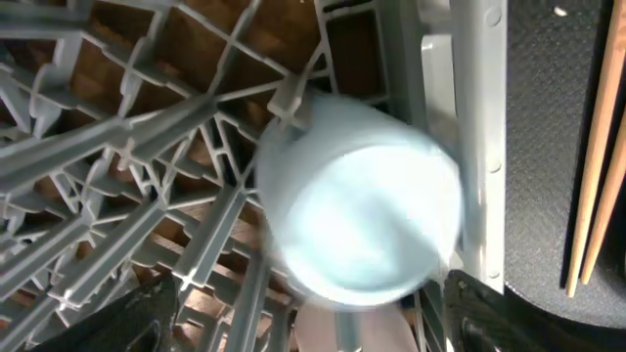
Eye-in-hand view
For the spot at 262,261 and the spot at 196,329, which is farther from the camera?
Answer: the spot at 196,329
I'd like the distance from the camera to the spot at 362,180.
Answer: approximately 10.0 centimetres
Which would the camera see as farther away: the spot at 51,307 or the spot at 379,138?
Answer: the spot at 51,307
